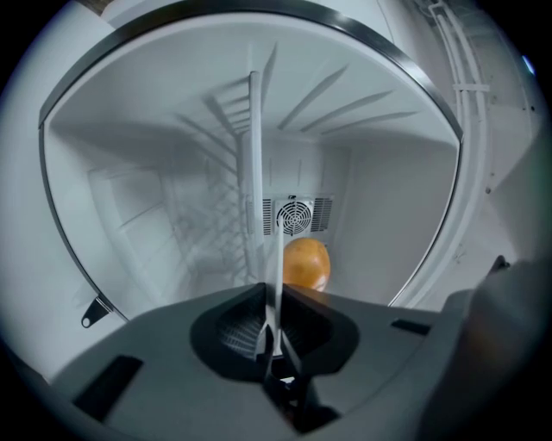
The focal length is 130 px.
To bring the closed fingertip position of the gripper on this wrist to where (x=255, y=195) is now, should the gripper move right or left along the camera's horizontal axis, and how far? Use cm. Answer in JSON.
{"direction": "left", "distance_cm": 2.1}

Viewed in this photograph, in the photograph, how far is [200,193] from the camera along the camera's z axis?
0.762 ft

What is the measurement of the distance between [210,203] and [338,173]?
28.1 cm

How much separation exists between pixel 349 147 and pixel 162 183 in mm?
380

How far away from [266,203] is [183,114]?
0.20 metres

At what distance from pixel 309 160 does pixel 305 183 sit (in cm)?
4.7

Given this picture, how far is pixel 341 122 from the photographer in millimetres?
133

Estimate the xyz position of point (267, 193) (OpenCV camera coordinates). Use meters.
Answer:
(-0.016, -0.055, 0.259)

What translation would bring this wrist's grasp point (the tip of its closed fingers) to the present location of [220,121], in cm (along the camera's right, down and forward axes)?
(-7.9, -18.1, 2.7)

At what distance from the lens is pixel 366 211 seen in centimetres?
23.5

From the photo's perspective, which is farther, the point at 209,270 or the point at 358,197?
the point at 209,270

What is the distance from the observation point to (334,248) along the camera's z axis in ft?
1.12

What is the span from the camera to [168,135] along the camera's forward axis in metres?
0.15

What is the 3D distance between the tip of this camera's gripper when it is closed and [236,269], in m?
0.26

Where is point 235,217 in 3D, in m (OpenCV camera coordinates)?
(-0.086, -0.007, 0.268)

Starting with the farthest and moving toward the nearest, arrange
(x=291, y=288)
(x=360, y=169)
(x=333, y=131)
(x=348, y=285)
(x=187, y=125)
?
(x=348, y=285), (x=360, y=169), (x=333, y=131), (x=187, y=125), (x=291, y=288)

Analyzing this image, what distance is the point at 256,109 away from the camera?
6.3 cm

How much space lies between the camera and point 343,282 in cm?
29.7

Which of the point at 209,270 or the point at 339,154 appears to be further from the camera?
the point at 209,270

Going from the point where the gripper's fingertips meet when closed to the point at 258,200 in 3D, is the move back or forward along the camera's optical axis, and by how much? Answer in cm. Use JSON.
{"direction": "back", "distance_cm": 2.4}

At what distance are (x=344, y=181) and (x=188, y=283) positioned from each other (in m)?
0.43

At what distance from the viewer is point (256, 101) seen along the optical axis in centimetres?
6.1

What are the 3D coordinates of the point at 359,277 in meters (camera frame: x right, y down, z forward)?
(0.189, 0.130, 0.251)

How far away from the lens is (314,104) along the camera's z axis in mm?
97

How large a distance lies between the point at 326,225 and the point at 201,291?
1.165 feet

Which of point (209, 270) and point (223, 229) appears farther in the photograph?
point (209, 270)

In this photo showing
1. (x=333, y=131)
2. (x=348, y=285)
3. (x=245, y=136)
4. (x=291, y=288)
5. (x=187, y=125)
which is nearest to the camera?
(x=291, y=288)
